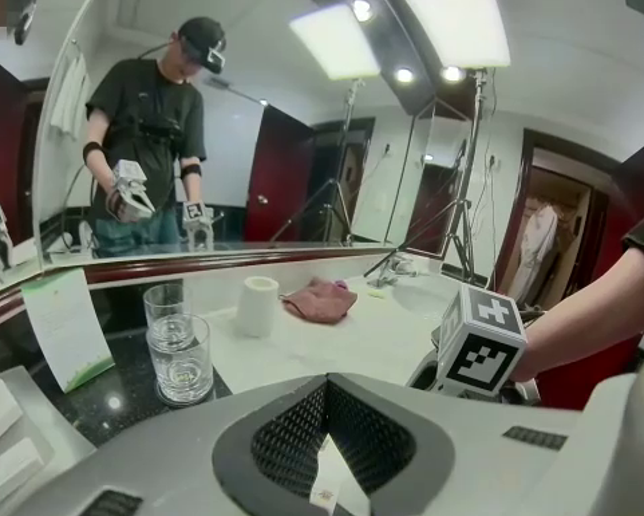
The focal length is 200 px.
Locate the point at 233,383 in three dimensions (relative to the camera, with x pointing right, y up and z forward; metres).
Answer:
(-0.128, -0.180, 0.245)

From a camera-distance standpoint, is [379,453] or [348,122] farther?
[348,122]

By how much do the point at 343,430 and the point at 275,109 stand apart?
2.203 metres

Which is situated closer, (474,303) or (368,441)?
(368,441)

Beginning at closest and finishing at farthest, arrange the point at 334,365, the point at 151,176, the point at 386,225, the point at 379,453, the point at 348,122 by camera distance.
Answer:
the point at 379,453 < the point at 334,365 < the point at 151,176 < the point at 348,122 < the point at 386,225

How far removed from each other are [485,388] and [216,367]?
13.63 inches

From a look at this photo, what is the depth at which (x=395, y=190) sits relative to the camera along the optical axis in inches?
61.02

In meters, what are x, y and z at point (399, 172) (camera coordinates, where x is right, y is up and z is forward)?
(0.622, 0.698, 1.516)

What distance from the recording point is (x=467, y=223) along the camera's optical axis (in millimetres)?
619

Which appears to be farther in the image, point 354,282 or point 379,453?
point 354,282

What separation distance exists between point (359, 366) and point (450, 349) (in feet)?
0.731

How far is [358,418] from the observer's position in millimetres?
69

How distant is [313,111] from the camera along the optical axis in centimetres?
195.2

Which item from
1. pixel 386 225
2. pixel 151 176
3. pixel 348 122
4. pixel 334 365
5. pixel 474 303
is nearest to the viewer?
pixel 474 303

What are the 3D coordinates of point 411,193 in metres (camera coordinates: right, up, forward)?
(0.695, 0.508, 1.472)

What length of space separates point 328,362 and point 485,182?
5.084ft

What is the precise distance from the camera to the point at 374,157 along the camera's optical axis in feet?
5.430

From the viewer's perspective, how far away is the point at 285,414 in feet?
0.207

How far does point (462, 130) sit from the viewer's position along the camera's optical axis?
1.123m

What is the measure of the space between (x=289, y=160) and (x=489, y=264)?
1.970 m

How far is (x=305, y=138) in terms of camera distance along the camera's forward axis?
2.016 metres

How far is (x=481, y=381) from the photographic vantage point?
13.7cm

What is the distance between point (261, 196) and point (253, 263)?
1549 mm
